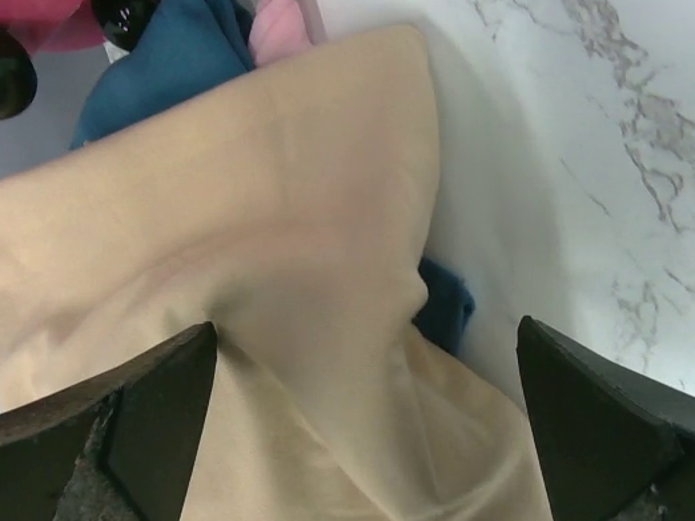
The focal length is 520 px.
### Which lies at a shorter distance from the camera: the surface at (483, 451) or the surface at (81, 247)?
surface at (483, 451)

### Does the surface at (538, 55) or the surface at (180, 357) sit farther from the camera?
surface at (538, 55)

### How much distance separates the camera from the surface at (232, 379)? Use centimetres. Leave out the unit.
15.3

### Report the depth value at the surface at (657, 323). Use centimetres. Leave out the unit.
14.5

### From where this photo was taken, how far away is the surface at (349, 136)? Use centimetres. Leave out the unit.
16.1

